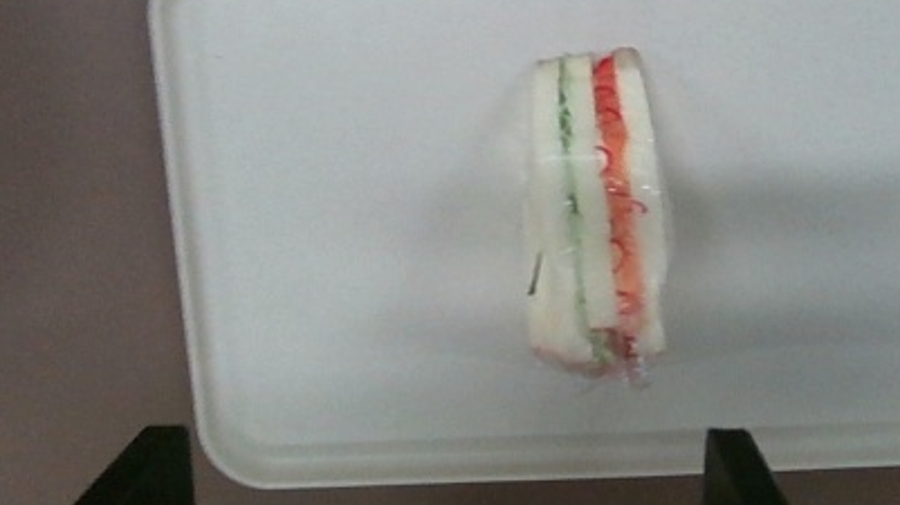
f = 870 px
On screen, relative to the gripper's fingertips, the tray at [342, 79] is higher.
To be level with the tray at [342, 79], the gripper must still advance 250 mm.
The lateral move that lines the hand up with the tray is 68 mm to the left.
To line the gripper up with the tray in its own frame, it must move 49 mm up.
